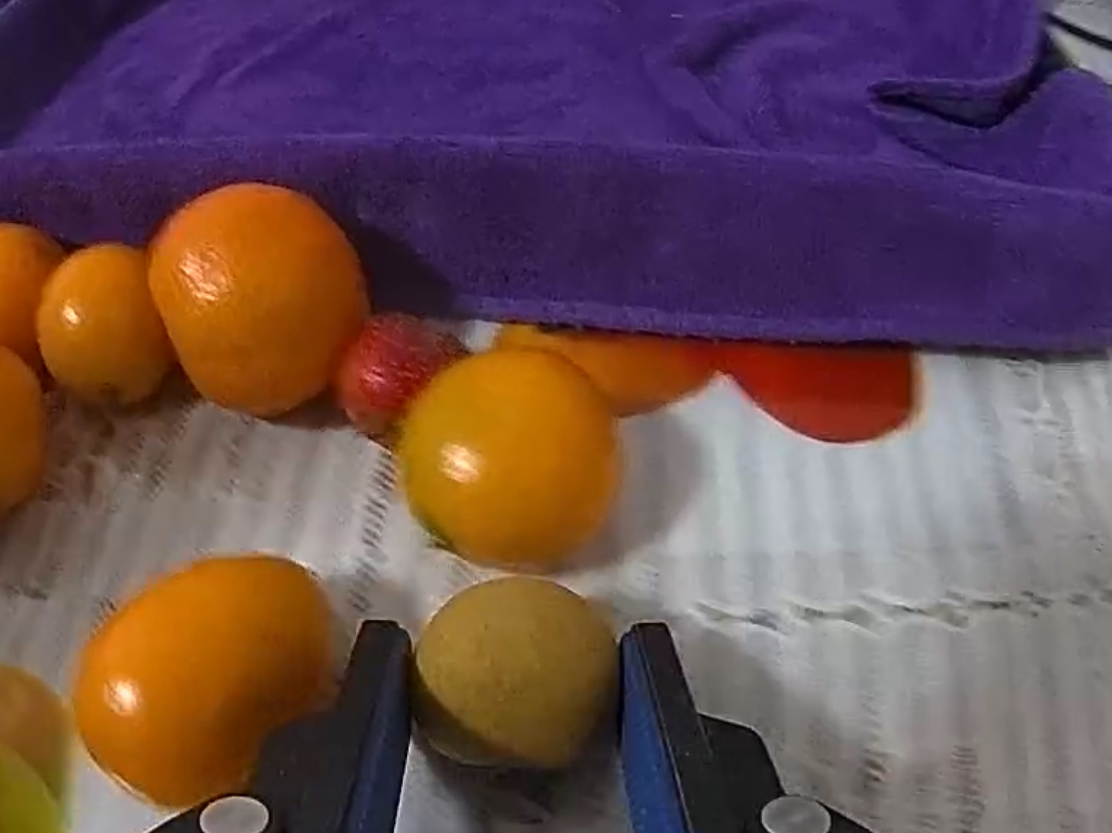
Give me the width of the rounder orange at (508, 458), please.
Close to 34 mm.
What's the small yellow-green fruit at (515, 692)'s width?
Approximately 25 mm.
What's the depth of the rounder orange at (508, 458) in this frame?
Looks like 128 mm.
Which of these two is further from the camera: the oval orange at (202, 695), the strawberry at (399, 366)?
The strawberry is more distant.
